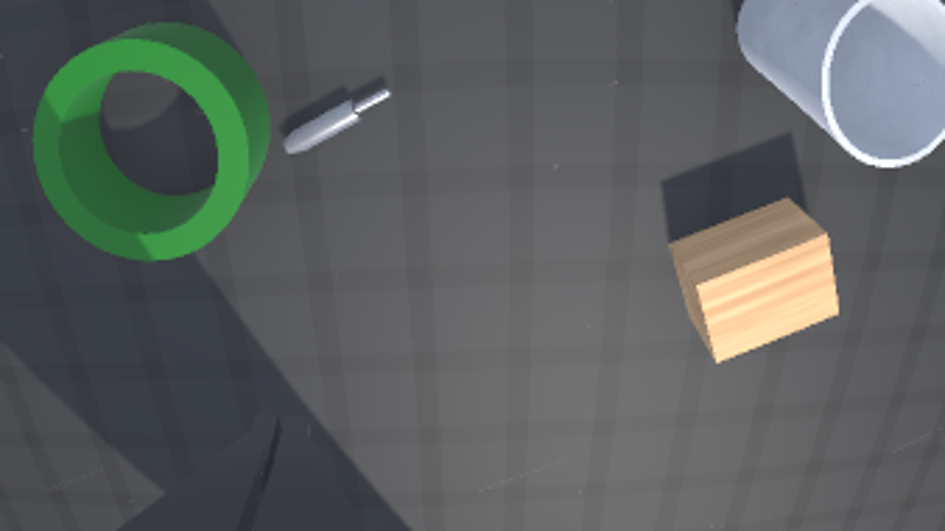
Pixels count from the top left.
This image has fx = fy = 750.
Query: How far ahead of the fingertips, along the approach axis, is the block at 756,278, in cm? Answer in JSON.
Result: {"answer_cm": 18.1}
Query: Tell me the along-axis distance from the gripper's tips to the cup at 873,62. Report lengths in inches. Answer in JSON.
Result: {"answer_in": 7.1}
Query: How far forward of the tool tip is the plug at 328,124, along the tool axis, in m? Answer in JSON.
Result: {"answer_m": 0.217}
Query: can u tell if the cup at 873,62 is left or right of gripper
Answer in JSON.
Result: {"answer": "right"}
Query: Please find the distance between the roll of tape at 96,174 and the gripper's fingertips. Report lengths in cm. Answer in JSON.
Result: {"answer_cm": 24.4}
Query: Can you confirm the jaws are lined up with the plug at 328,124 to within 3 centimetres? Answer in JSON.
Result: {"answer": true}
